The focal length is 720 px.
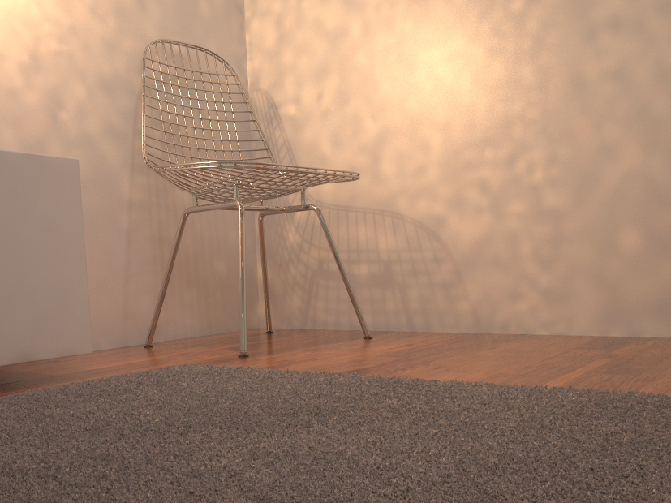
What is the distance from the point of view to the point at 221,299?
95.0 inches

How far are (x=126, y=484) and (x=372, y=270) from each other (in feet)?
5.58

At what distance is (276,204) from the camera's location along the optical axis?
252 centimetres

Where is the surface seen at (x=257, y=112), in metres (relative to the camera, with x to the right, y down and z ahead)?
(-0.27, -0.48, 2.56)

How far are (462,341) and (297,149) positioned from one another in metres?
0.94

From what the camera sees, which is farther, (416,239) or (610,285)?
(416,239)

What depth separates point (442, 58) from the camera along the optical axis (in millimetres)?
2152

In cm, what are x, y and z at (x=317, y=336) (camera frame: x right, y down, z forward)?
(-5, 26, 217)

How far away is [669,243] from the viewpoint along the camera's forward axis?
70.4 inches

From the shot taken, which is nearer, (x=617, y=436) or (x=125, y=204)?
(x=617, y=436)

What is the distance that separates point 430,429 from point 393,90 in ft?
5.29

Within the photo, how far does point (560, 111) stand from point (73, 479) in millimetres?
1653

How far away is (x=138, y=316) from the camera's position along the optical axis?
2.12m

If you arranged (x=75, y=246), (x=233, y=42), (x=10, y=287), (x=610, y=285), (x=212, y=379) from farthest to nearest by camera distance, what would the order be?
(x=233, y=42), (x=610, y=285), (x=75, y=246), (x=10, y=287), (x=212, y=379)

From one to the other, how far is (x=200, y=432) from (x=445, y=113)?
1.53m

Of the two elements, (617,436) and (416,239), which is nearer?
(617,436)

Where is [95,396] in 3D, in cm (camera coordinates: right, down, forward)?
(-38, 23, 112)

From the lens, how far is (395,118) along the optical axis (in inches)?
88.3

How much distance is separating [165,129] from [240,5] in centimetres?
59

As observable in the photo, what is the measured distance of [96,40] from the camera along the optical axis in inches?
81.8

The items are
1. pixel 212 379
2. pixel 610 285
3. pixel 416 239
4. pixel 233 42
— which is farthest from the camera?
pixel 233 42

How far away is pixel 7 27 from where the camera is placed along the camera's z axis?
186 centimetres

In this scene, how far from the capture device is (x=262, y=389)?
1.11 metres
